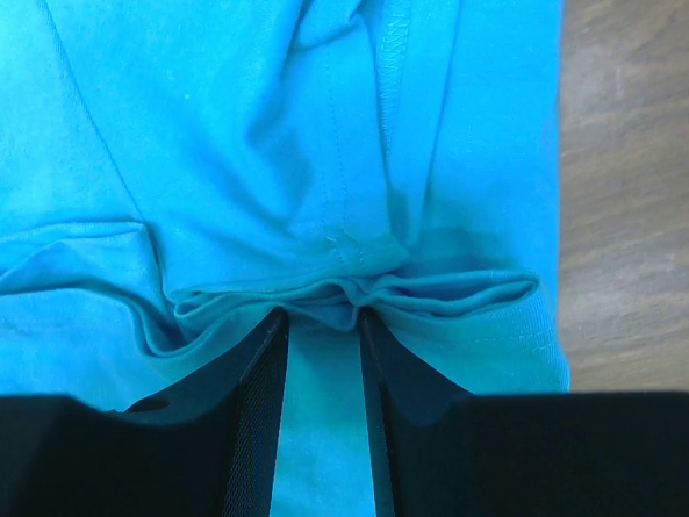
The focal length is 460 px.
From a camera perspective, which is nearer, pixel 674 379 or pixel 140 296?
pixel 674 379

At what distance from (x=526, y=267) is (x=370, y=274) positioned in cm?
4.7

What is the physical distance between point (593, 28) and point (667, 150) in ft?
0.13

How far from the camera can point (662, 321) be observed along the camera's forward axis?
135 mm

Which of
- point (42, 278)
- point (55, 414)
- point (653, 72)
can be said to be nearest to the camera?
point (55, 414)

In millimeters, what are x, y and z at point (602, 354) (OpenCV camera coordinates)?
(80, 30, 141)

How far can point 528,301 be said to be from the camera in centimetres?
13.1

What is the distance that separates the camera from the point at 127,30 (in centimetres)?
13.6

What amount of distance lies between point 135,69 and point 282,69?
48mm

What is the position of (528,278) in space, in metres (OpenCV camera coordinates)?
(0.053, 0.006, 0.131)

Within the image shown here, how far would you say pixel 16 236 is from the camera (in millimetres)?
162

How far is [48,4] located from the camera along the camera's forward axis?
0.14 m

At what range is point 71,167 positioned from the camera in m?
0.15

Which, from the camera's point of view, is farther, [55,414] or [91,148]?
[91,148]

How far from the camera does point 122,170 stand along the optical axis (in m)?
0.15

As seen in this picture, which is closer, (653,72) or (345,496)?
(653,72)

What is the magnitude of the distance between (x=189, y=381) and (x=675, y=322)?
0.14 m

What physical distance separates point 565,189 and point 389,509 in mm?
104

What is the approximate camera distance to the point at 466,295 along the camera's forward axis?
13.8cm

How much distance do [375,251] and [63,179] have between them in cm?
11.1

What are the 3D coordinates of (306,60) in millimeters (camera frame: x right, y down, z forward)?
(-11, -57, 130)

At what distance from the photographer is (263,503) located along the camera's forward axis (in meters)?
0.10

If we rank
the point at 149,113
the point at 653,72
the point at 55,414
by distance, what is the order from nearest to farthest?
the point at 55,414 < the point at 653,72 < the point at 149,113
